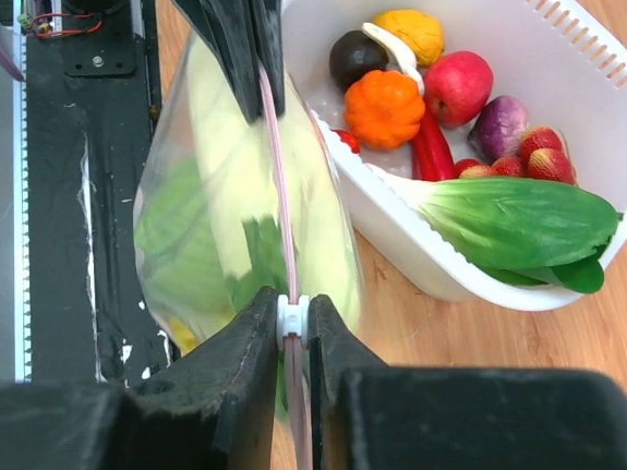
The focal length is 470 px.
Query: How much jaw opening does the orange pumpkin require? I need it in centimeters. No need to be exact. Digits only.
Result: 8
